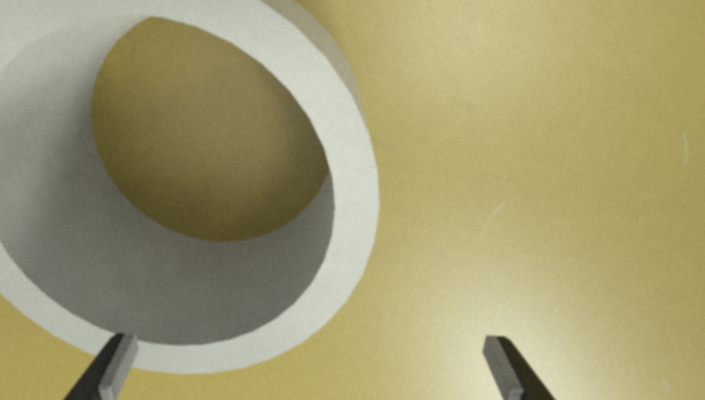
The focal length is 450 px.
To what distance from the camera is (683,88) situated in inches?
5.29

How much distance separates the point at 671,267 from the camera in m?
0.161

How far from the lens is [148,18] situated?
11.8 centimetres

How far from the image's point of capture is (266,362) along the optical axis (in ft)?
0.571

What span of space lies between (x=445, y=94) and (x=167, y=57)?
0.082 m

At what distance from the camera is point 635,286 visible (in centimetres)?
16.4

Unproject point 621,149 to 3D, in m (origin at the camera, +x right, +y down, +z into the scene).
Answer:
(0.079, -0.015, 0.142)

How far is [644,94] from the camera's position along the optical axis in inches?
5.30

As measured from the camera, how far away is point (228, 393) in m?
0.181

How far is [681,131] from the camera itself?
14.0cm

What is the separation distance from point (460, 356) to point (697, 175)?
0.096 metres

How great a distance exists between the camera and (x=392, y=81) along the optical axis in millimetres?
129

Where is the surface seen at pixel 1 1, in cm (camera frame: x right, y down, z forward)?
(-6.3, -3.5, 7.2)

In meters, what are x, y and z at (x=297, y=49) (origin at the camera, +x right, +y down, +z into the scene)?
(-0.010, -0.027, 0.078)
